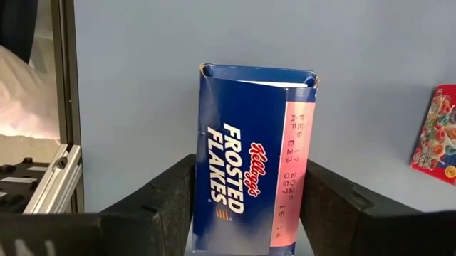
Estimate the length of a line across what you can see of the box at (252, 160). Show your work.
Real size: about 3.9 cm
Endpoints: (197, 157), (305, 164)
Size in pixels = sqrt((305 - 197)^2 + (164 - 157)^2) = 108 px
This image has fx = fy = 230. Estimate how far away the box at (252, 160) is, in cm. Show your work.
Depth = focal length * real size / size in pixels = 230 * 3.9 / 108 = 8.3 cm
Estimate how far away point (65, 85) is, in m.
0.210
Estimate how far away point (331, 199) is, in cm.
7.2
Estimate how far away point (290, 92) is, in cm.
7.3
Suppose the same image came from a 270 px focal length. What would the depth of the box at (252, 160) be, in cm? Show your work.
Depth = focal length * real size / size in pixels = 270 * 3.9 / 108 = 9.8 cm
